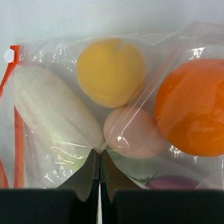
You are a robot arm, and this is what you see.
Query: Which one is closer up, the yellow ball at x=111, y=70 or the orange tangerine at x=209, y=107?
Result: The orange tangerine
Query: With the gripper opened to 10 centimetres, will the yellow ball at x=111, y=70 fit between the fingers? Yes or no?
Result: Yes
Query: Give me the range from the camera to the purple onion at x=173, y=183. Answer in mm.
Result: 171 millimetres
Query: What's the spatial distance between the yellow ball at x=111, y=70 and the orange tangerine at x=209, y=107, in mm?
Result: 77 millimetres
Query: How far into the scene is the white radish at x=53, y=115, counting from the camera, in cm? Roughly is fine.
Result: 18 centimetres
